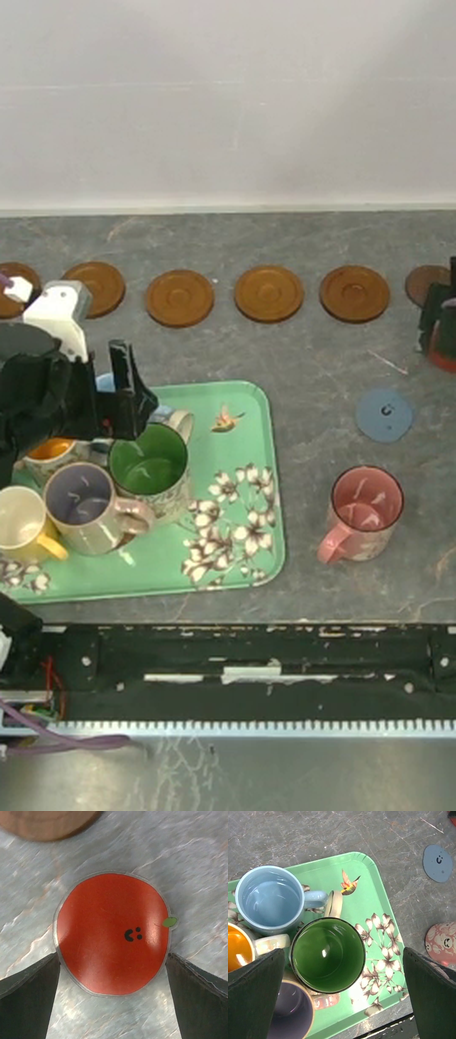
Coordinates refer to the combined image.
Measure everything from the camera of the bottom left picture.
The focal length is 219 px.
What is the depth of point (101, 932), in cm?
14.3
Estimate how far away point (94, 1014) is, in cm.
16.4
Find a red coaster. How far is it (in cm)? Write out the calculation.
Position in the image: (111, 932)
Endpoints: (71, 975), (156, 890)
Size in pixels = sqrt((156 - 71)^2 + (975 - 890)^2) = 120 px
Real size: about 8.2 cm
Depth = focal length * real size / size in pixels = 219 * 8.2 / 120 = 15.0 cm
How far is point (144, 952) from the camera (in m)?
0.15
